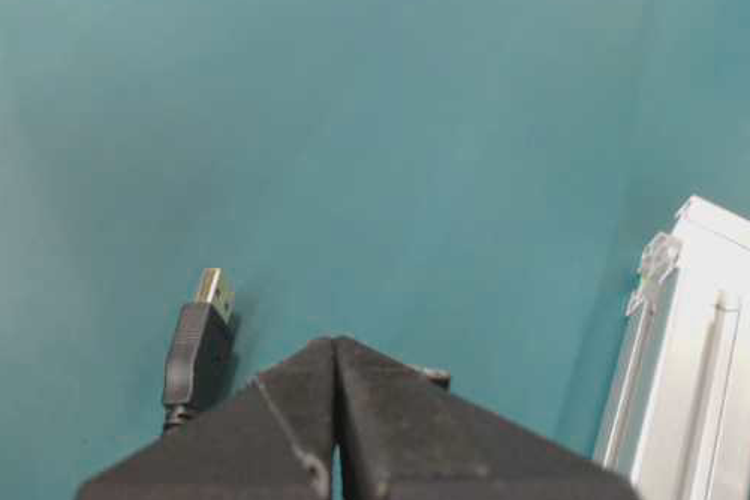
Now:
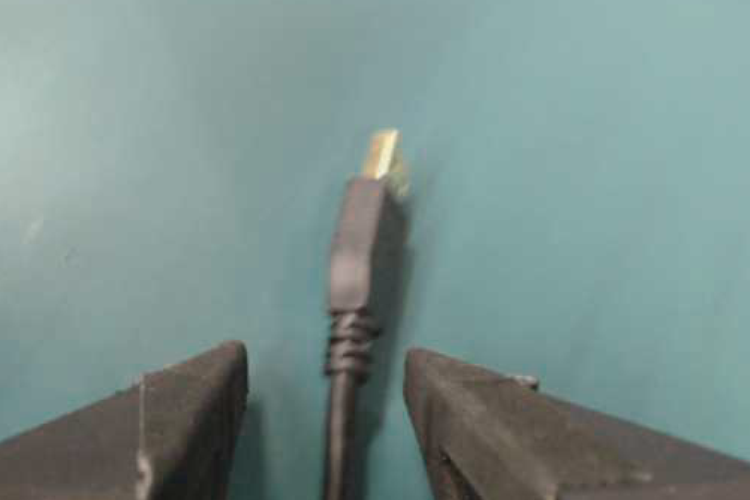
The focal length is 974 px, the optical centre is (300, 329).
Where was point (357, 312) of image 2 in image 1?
[184, 405]
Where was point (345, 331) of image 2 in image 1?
[175, 419]
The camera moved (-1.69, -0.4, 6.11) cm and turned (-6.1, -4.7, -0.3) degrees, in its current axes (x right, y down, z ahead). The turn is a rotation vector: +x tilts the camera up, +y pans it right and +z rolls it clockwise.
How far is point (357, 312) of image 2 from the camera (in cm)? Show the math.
Match in image 1: (184, 405)
Lens distortion: small
Corrected for the turn = (184, 405) rotated by (6.1, 4.7, 0.3) degrees = (265, 301)
Parallax in x = 265 - 357 = -92 px
Pixels from centre = 265 - 300 = -35 px
Depth = (focal length × move right - pixels from centre × move ahead) / parallax = (974 × (-1.69) - (-35) × 6.11) / (-92) = (-1646.06 - (-213.85)) / (-92) = -1432.21 / (-92) = 15.6 cm
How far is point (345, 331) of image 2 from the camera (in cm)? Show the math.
Match in image 1: (175, 419)
Lens distortion: small
Corrected for the turn = (175, 419) rotated by (6.1, 4.7, 0.3) degrees = (256, 314)
Parallax in x = 256 - 345 = -89 px
Pixels from centre = 256 - 300 = -44 px
Depth = (focal length × move right - pixels from centre × move ahead) / parallax = (974 × (-1.69) - (-44) × 6.11) / (-89) = (-1646.06 - (-268.84)) / (-89) = -1377.22 / (-89) = 15.5 cm
